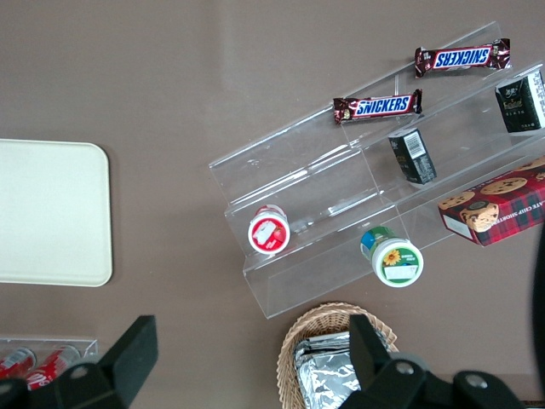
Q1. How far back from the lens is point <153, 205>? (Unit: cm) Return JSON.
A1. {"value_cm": 58.0}

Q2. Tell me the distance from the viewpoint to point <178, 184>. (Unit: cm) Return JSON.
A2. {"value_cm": 57.2}

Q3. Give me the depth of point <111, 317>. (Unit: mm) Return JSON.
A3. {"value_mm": 618}

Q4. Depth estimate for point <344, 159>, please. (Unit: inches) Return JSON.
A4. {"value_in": 21.9}

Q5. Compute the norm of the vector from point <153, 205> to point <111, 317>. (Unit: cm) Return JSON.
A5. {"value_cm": 22.5}

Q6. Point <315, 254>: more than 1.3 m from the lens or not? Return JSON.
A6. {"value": false}

